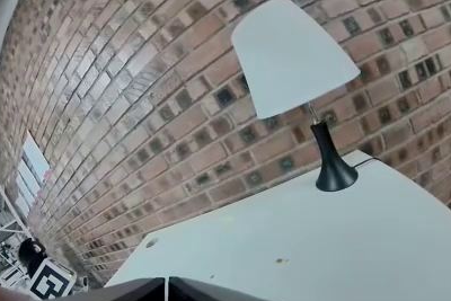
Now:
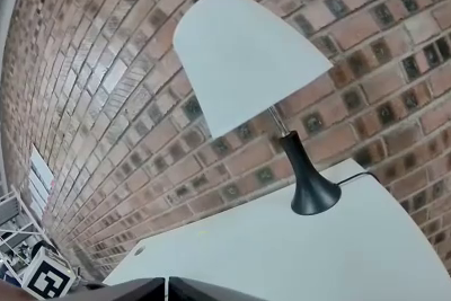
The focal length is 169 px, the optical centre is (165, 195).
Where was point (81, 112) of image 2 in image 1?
[96, 94]
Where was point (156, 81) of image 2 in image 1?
[188, 68]
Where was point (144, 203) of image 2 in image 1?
[158, 193]
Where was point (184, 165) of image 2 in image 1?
[209, 151]
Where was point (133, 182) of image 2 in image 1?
[149, 170]
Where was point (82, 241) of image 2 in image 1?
[75, 239]
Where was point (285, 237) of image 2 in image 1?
[321, 208]
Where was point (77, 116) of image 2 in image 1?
[89, 99]
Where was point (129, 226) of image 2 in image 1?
[135, 218]
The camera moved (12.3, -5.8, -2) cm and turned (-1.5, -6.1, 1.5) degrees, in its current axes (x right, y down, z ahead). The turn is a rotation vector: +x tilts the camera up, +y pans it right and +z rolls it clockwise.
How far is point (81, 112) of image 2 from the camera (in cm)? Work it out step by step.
Same point in image 1: (96, 94)
Lens distortion: too large to triangulate
Depth ≈ 60.2 cm
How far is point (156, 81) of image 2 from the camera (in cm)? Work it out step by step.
Same point in image 1: (188, 68)
Lens distortion: too large to triangulate
Depth ≈ 40.9 cm
